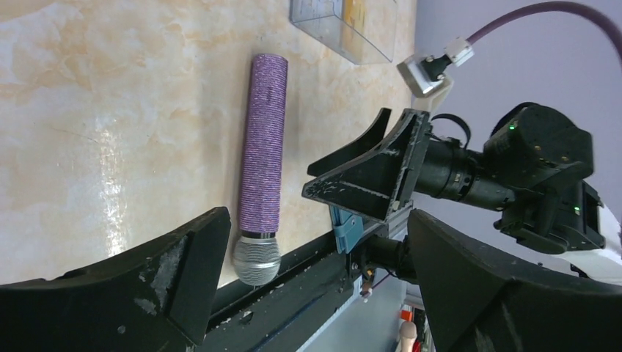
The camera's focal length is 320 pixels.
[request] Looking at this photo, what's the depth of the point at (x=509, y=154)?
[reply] ~0.262m
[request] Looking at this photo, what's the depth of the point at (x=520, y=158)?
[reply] ~0.254m
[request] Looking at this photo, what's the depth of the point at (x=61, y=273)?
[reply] ~0.212m
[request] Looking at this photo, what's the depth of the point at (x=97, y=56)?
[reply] ~0.217m
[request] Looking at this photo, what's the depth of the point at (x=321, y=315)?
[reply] ~0.515m
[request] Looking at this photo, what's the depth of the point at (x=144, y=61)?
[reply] ~0.244m
